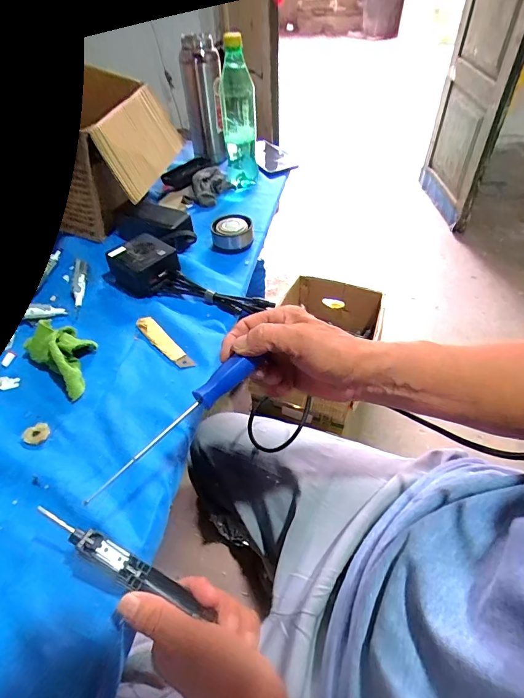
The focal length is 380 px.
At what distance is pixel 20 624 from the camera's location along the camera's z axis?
28.8cm

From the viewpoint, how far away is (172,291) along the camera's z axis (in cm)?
53.9

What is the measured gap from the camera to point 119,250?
0.54 metres

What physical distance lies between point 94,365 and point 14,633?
0.26 metres

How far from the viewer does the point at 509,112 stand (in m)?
1.36

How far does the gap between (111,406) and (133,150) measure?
0.41 m

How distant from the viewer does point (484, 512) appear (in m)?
0.31

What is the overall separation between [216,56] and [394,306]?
97.2 centimetres

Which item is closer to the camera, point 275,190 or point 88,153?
point 88,153

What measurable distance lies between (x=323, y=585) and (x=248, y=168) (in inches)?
27.94

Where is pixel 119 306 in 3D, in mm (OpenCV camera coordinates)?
(-199, -60, 529)

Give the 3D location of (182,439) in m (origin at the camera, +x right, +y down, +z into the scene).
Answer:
(-0.081, 0.093, 0.388)

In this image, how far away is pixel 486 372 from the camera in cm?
32.0

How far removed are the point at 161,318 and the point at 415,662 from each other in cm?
42.6

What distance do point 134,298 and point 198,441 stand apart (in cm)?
23.4

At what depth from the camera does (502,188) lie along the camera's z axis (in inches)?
64.13

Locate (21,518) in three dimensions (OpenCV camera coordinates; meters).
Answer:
(-0.214, 0.151, 0.338)

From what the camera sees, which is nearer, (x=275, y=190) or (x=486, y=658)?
(x=486, y=658)

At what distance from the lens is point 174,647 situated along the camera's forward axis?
0.827ft

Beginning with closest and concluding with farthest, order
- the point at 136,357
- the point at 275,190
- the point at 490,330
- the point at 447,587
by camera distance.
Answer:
the point at 447,587, the point at 136,357, the point at 275,190, the point at 490,330

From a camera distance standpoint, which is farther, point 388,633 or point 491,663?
point 388,633

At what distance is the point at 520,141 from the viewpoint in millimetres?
1522

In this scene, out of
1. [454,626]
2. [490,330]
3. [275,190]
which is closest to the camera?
[454,626]
